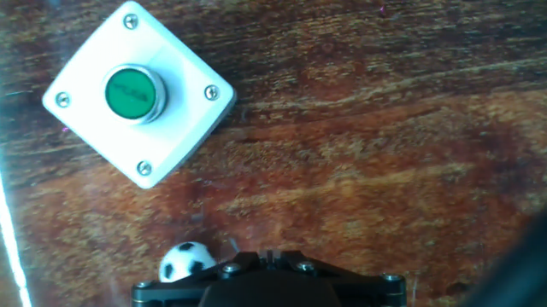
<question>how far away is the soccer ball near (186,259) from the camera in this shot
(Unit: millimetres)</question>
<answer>Approx. 247 mm</answer>
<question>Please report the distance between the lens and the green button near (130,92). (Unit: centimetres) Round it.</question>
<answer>Approx. 18 cm</answer>
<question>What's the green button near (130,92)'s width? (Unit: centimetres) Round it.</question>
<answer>Approx. 2 cm</answer>
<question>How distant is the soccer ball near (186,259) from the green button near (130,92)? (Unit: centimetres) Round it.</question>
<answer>Approx. 12 cm</answer>
